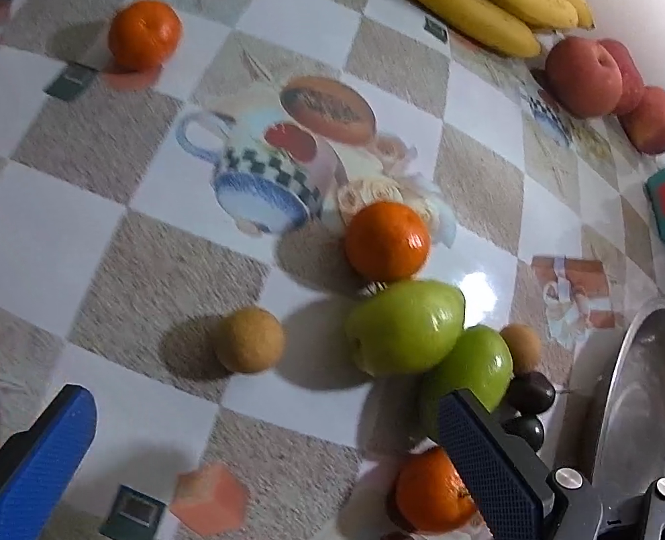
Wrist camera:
<question>What is the distance between the camera and point 313,380?</question>
<answer>16.7 cm.</answer>
<question>Give me the range from the camera to point 97,164.</question>
<answer>15.5 cm.</answer>
<question>Compare point 558,225 with point 76,314: which one is closer to the camera?</question>
<answer>Point 76,314.</answer>
<question>How far away does point 573,241 sit from the point where this was shot?</question>
<answer>25.3 cm.</answer>
